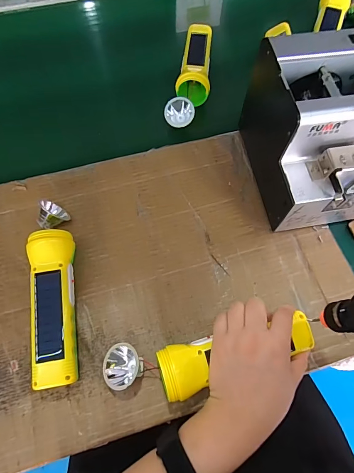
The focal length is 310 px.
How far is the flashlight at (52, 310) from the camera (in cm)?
34.4
